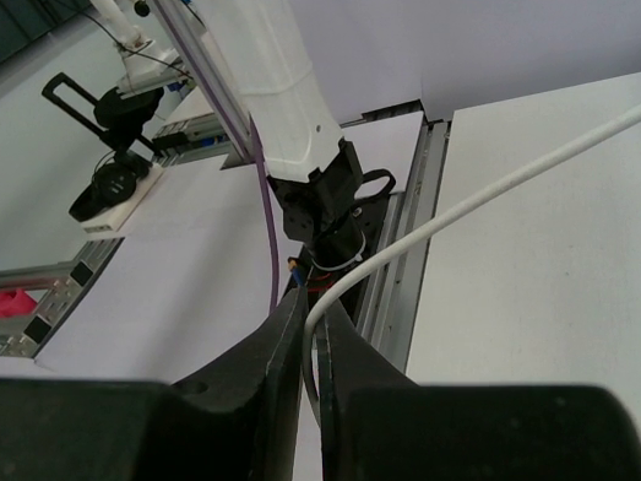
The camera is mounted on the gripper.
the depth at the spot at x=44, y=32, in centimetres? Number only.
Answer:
235.4
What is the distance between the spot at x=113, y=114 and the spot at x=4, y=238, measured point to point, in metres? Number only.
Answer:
0.937
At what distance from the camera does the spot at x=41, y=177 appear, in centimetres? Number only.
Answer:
227.6
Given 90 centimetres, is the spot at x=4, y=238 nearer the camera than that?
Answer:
No.
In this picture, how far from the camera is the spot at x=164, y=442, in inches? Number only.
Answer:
1.6
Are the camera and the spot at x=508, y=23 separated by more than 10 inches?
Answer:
Yes.
